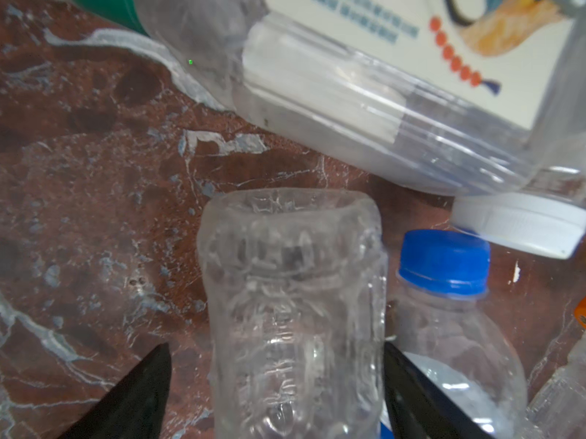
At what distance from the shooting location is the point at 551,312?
0.19m

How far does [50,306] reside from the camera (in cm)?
9.4

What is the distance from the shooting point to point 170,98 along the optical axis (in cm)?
9.5

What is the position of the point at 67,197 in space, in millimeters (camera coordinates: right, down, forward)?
(-89, -8, 90)

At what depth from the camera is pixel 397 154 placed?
72 millimetres

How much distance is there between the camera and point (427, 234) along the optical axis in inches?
4.18

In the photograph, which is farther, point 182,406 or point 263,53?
point 182,406

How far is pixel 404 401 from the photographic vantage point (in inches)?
3.13

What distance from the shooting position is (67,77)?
8.3 centimetres

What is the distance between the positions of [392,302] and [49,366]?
164mm

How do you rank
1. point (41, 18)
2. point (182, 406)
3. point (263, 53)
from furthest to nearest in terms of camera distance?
1. point (182, 406)
2. point (41, 18)
3. point (263, 53)

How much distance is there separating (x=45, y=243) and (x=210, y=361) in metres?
0.09

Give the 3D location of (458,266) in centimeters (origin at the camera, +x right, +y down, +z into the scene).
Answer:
(6.0, 1.6, 9.5)

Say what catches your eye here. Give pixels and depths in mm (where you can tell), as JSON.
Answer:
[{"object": "crumpled clear bottle", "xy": [292, 304]}, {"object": "blue-capped bottle", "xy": [444, 262], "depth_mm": 97}]

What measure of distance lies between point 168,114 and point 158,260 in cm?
5.8

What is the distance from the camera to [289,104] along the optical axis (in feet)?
0.20

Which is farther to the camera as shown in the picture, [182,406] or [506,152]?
[182,406]

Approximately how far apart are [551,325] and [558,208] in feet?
0.50
